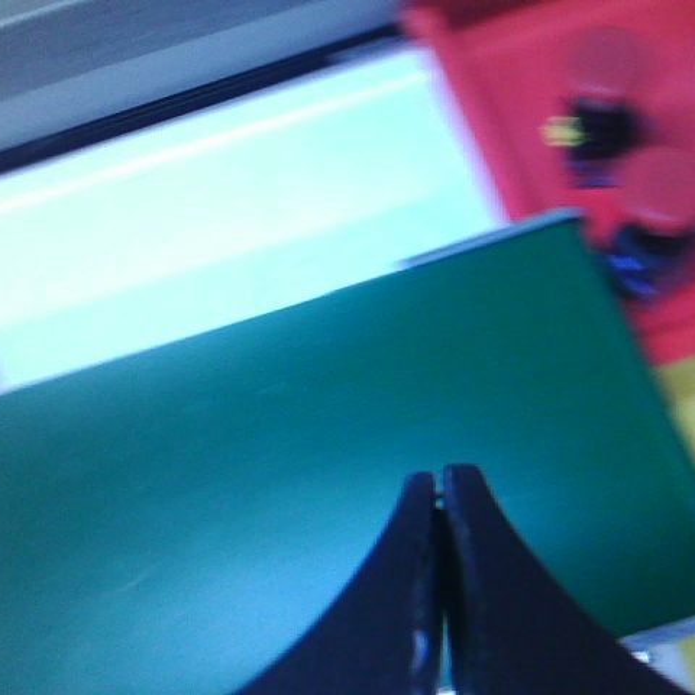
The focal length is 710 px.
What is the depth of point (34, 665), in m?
0.245
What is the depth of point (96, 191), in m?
0.408
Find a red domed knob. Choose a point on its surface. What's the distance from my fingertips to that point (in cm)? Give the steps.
Where the fingertips would meet: at (454, 526), depth ≈ 11.7 cm
Red domed knob: at (666, 184), depth ≈ 28.1 cm
Forward = object depth − fingertip depth = 28.1 − 11.7 = 16.4 cm
Right of the fingertips ≈ 8.8 cm
Down from the fingertips ≈ -8.9 cm
Straight-line distance = √(forward² + right² + down²) = √(16.4² + 8.8² + (-8.9)²) = 20.6 cm
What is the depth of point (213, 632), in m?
0.243
